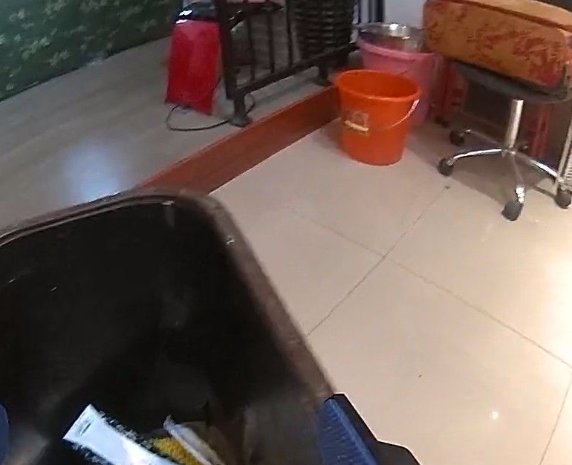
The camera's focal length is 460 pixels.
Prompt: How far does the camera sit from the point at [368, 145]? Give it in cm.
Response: 146.1 cm

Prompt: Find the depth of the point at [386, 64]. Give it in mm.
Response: 1553 mm

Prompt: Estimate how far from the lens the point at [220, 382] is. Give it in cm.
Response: 36.7 cm

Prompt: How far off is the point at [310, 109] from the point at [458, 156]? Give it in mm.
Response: 546 mm

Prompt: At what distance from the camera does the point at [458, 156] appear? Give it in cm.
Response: 144.9 cm

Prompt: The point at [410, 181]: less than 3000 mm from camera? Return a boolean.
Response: true

